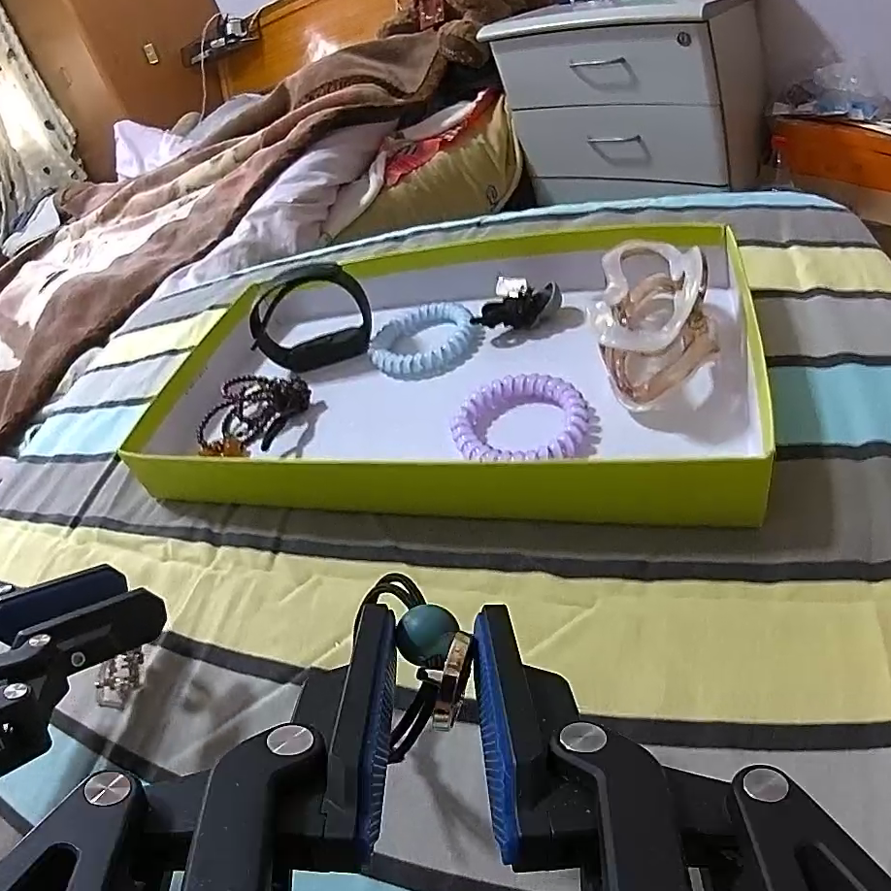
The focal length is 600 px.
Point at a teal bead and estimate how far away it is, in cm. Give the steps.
Location: (424, 636)
Edge pixels: (411, 662), (438, 605)
Span in the image = sqrt((438 - 411)^2 + (662 - 605)^2) = 63 px
Actual span ≈ 1.3 cm
Depth = focal length * actual span / span in the image = 600 * 1.3 / 63 = 12.4 cm
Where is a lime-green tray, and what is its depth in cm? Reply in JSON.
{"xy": [726, 486], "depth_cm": 16.0}
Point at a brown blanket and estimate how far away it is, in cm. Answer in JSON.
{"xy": [69, 289], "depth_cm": 79.1}
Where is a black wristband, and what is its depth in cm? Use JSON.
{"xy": [348, 342], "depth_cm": 30.3}
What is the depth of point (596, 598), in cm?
17.5
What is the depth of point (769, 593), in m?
0.155
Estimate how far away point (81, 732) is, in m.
0.198
